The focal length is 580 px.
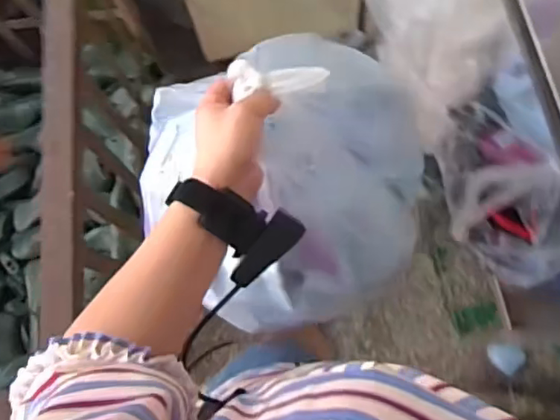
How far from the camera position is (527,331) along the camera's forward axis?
4.471ft

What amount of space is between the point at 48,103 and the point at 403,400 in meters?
0.578

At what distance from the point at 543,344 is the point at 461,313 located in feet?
0.641

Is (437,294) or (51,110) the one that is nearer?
(51,110)

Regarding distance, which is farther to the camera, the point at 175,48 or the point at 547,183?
the point at 175,48

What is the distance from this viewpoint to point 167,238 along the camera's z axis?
42.6cm

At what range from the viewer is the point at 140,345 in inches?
15.90

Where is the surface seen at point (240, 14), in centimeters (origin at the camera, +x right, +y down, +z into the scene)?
(-9.4, -46.3, 137.2)

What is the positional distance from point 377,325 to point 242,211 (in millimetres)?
1022

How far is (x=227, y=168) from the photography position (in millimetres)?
443

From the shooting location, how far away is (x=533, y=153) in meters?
0.891

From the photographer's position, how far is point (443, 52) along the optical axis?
976 millimetres

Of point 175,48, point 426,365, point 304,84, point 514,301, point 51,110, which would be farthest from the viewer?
point 175,48

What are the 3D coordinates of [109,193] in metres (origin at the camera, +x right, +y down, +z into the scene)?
(-0.298, -0.028, 1.010)

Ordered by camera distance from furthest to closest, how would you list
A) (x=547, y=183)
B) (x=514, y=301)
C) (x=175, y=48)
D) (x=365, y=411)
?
1. (x=175, y=48)
2. (x=514, y=301)
3. (x=547, y=183)
4. (x=365, y=411)

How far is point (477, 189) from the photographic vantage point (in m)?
0.906

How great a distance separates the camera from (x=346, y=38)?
151.4 centimetres

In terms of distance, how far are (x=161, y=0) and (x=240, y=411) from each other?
4.252 feet

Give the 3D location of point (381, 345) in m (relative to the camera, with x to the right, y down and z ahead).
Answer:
(0.244, 0.324, 1.389)

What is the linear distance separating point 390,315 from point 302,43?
85.1 centimetres

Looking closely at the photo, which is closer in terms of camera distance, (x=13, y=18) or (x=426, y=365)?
(x=13, y=18)

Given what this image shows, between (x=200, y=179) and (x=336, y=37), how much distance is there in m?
1.177

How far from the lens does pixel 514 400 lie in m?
1.175
